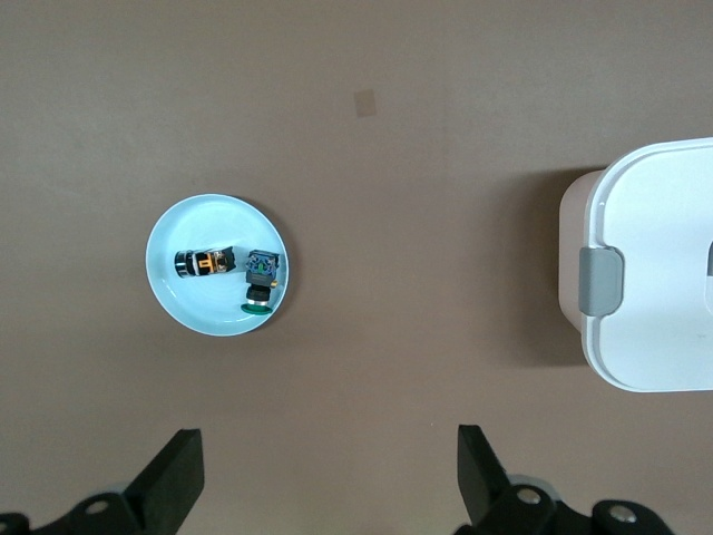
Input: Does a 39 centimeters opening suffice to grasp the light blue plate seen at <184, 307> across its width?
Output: Yes.
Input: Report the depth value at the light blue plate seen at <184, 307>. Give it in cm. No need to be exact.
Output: Around 57 centimeters.
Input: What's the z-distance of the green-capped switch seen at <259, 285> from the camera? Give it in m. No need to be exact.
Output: Estimated at 0.54 meters.
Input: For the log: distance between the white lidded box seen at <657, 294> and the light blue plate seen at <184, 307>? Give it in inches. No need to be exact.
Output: It comes to 21 inches.
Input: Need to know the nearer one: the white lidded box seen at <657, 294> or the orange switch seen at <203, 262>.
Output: The white lidded box is in front.
